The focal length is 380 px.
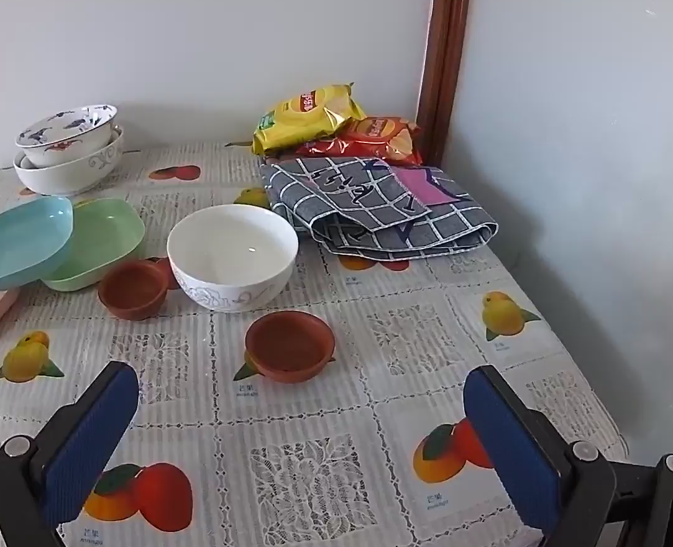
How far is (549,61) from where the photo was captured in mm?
451

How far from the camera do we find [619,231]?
404mm

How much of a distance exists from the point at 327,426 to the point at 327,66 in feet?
2.064

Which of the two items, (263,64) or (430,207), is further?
(263,64)

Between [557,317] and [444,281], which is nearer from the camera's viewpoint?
[444,281]

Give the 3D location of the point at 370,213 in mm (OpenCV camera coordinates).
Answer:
(43, -73, 467)

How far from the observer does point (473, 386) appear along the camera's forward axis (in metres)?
0.106

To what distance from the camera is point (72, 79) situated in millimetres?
503

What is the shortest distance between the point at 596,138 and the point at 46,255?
0.705m

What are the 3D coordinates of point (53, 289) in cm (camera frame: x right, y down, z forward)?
(-29.7, 2.0, 32.5)

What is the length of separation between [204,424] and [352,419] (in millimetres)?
116

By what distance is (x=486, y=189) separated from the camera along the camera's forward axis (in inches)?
26.11

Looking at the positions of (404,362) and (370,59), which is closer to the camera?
(404,362)

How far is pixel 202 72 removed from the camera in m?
0.586

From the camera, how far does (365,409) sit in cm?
29.8

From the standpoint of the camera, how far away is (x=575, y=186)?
46.7cm

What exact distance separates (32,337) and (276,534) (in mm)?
296

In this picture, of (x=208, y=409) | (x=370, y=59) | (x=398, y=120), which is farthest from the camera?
(x=370, y=59)

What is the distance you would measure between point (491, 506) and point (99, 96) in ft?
2.627

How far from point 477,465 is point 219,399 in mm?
215

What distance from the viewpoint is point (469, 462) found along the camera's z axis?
268 millimetres

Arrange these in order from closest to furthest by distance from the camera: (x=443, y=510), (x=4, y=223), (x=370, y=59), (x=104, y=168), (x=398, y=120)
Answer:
(x=443, y=510), (x=4, y=223), (x=104, y=168), (x=398, y=120), (x=370, y=59)

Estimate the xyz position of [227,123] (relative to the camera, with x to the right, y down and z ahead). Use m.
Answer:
(-0.202, -0.282, 0.660)
